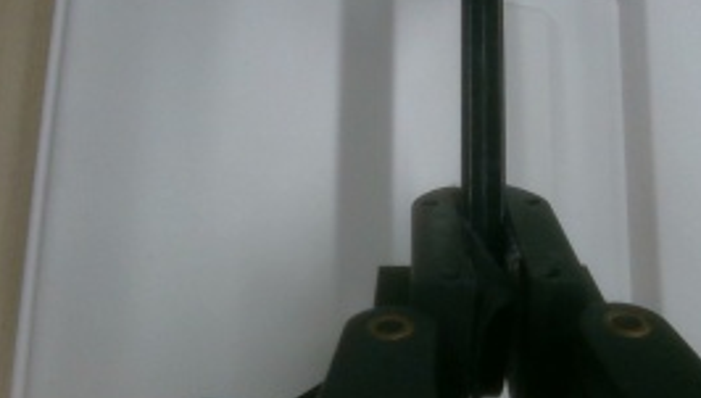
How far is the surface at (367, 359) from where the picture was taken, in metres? 0.065 m
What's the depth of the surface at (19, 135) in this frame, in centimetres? 25.8 cm
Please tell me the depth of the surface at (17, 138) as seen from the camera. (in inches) 10.1 in
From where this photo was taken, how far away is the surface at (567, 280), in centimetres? 7.3 cm
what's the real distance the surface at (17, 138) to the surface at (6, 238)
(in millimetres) 42 mm
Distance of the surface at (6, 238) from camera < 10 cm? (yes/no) No
